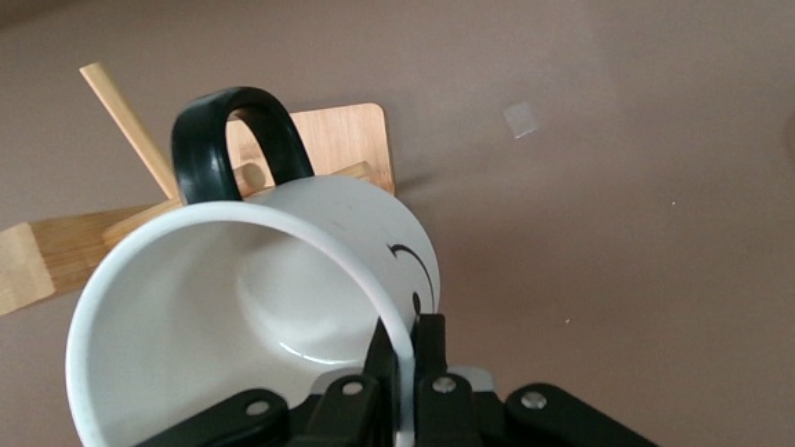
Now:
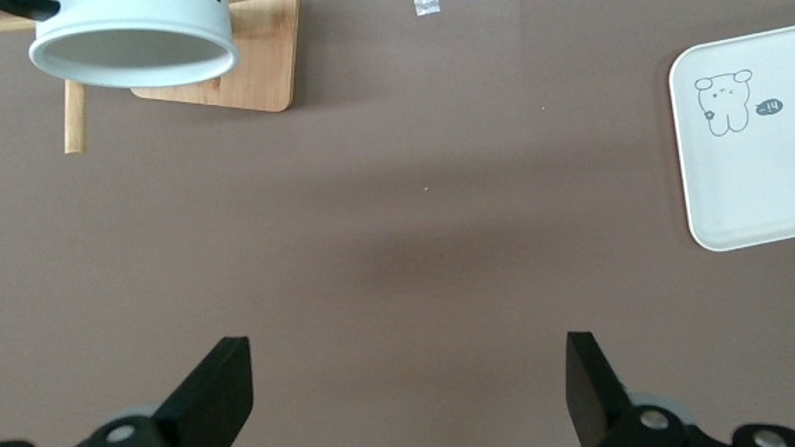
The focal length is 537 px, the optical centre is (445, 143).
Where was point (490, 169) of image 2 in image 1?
[633, 281]
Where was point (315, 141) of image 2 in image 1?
hidden
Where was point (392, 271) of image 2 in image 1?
hidden
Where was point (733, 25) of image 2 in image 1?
out of view
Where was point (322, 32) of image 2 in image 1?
[420, 178]
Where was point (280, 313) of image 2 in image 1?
out of view
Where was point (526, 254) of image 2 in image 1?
[699, 370]
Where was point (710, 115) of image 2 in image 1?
out of view
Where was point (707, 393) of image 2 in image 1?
out of view
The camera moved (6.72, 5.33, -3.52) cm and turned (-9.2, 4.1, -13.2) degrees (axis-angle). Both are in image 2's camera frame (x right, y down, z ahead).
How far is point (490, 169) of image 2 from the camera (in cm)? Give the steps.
Same point in image 1: (633, 281)
Lens distortion: small
Without the rotation = (633, 281) rotated by (9.2, -4.1, 13.2) degrees = (561, 223)
Shift in x = 561 − 490 = 71 px
Pixels from centre = 561 − 445 = 116 px
Depth = (focal length × move right − pixels from centre × move ahead) / shift = (537 × 6.72 − 116 × (-3.52)) / 71 = (3608.64 − (-408.32)) / 71 = 4016.96 / 71 = 56.6 cm
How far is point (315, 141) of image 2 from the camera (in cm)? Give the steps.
Same point in image 1: hidden, so can't triangulate
Depth ≈ 54.9 cm
